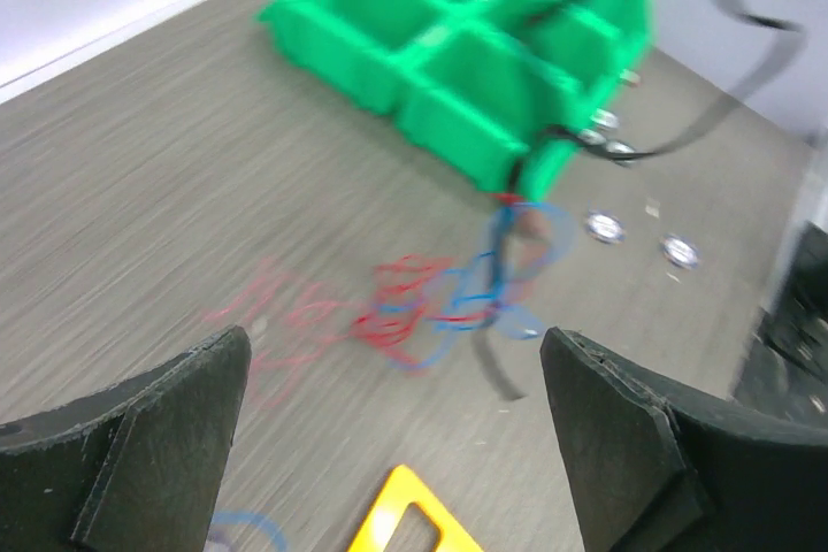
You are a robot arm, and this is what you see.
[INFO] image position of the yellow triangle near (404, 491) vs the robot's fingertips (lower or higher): lower
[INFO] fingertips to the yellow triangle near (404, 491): 25.3 centimeters
